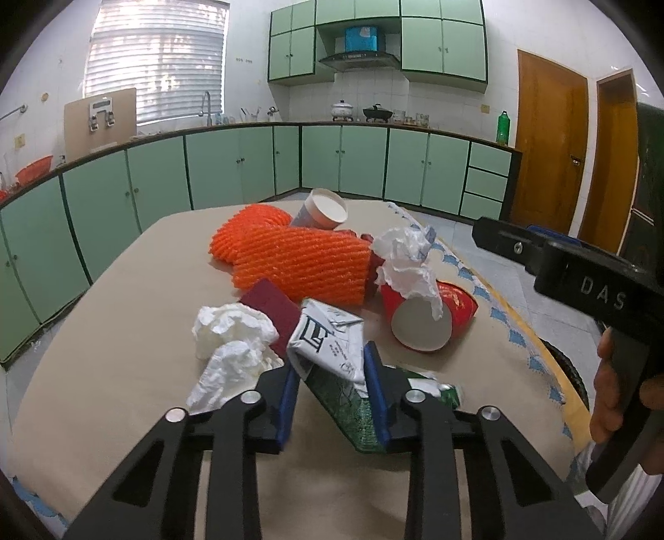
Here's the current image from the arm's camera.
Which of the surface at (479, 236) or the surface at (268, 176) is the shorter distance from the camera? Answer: surface at (479, 236)
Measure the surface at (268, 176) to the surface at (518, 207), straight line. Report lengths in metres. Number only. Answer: 2.49
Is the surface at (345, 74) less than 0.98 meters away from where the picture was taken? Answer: no
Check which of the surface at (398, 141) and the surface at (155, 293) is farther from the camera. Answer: surface at (398, 141)
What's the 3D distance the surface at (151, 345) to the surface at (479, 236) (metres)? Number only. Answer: 0.26
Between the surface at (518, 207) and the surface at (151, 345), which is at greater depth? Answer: surface at (518, 207)
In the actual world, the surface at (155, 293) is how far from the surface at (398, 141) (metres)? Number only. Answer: 2.19
